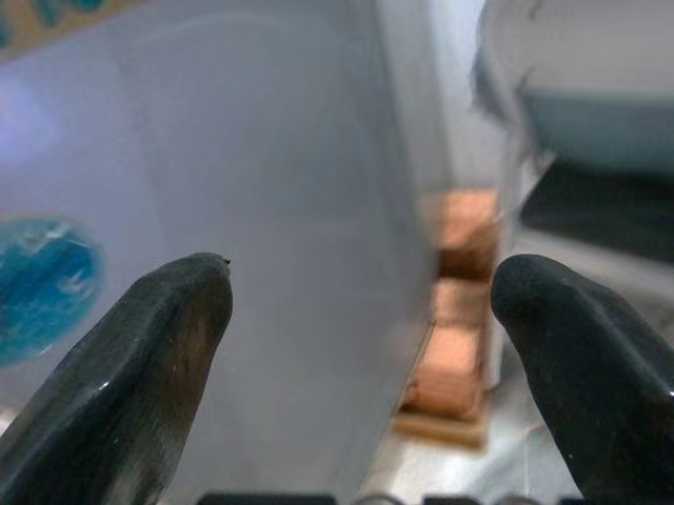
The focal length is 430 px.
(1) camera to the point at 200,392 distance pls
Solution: 3.5 in
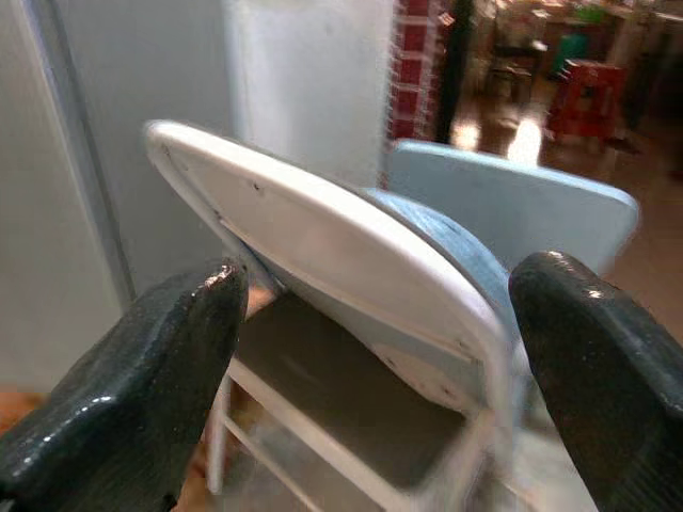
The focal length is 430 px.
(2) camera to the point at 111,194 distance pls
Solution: 22.2 in
